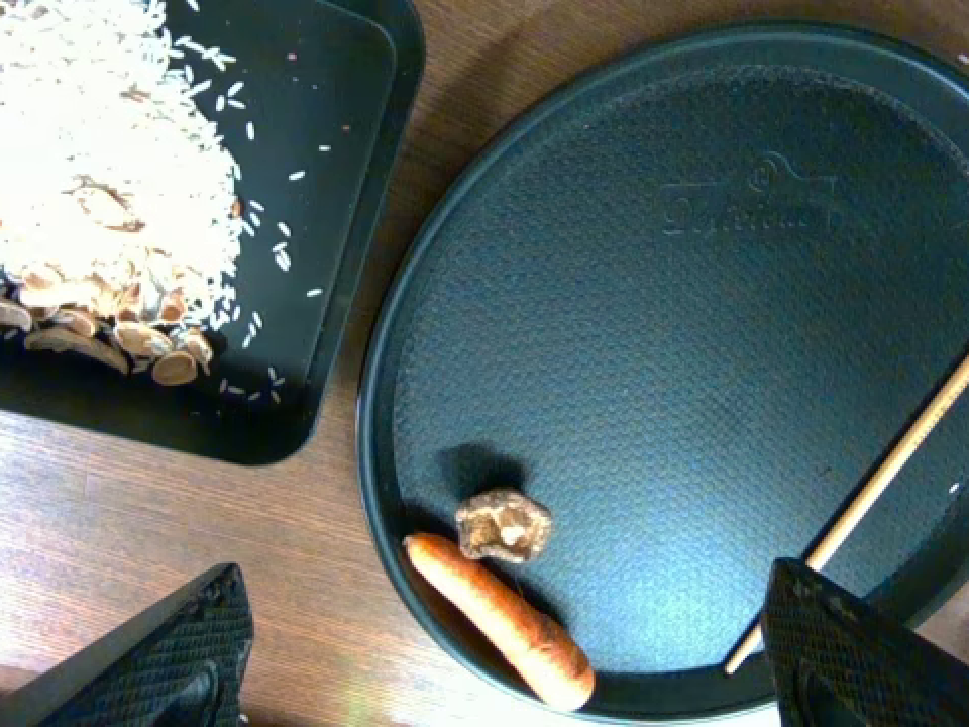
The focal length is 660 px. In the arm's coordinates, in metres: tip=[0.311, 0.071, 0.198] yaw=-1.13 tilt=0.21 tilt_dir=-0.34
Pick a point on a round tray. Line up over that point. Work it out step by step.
Round tray: pixel (723, 255)
Going straight down, the gripper lands at: (440, 301)
Error right in the picture: about 0.132 m
Error up in the picture: about 0.019 m
Picture right, in the arm's axes = (cos(yaw), sin(yaw)) = (cos(-1.13), sin(-1.13)) = (0.427, -0.904)
Picture up, in the arm's axes = (-sin(yaw), cos(yaw)) = (0.904, 0.427)
Move = error right * picture right + error up * picture up = 0.132 * (0.427, -0.904) + 0.019 * (0.904, 0.427) = (0.074, -0.111) m
Target = tip + move = (0.311, 0.071) + (0.074, -0.111) = (0.385, -0.040) m
Length of the move = sqrt(0.074^2 + (-0.111)^2) = 0.133 m
Lined up already (within 0.02 m)? 0.133 >= 0.02, so no
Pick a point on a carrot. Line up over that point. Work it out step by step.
Carrot: pixel (531, 639)
Going straight down, the gripper lands at: (440, 301)
Error right in the picture: about 0.040 m
Error up in the picture: about -0.168 m
Picture right, in the arm's axes = (cos(yaw), sin(yaw)) = (cos(-1.13), sin(-1.13)) = (0.427, -0.904)
Picture up, in the arm's axes = (-sin(yaw), cos(yaw)) = (0.904, 0.427)
Move = error right * picture right + error up * picture up = 0.040 * (0.427, -0.904) + (-0.168) * (0.904, 0.427) = (-0.135, -0.108) m
Target = tip + move = (0.311, 0.071) + (-0.135, -0.108) = (0.176, -0.037) m
Length of the move = sqrt((-0.135)^2 + (-0.108)^2) = 0.173 m
Lined up already (within 0.02 m)? 0.173 >= 0.02, so no
